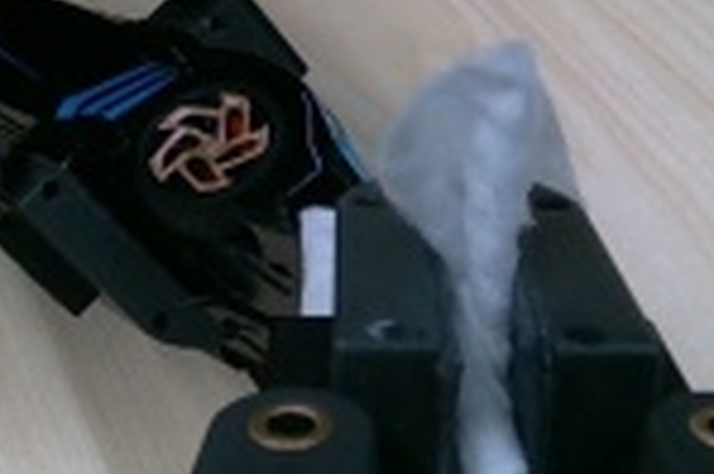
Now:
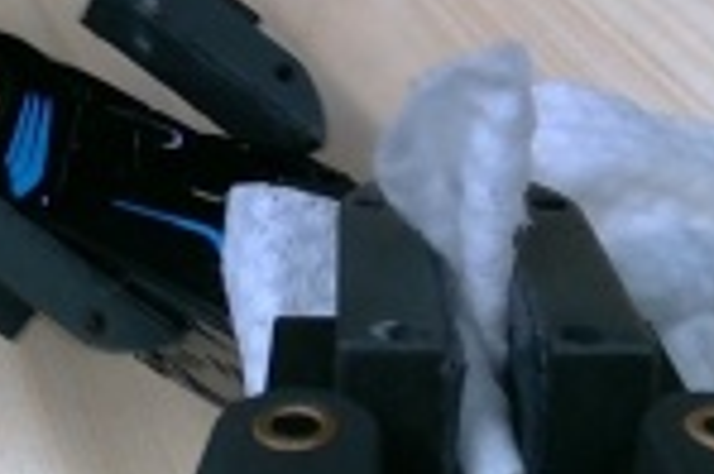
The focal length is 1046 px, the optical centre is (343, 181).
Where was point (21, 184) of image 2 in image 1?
moved
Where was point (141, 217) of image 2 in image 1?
moved
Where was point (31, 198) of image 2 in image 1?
moved
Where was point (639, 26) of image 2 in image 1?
out of view
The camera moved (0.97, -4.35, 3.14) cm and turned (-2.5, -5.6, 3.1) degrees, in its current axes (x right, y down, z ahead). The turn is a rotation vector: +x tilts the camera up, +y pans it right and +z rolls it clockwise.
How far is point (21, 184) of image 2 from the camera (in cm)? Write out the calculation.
Match in image 1: it moved, so can't triangulate
Estimated depth ≈ 15.0 cm
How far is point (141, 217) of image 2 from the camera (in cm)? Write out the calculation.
Match in image 1: it moved, so can't triangulate
Estimated depth ≈ 15.0 cm
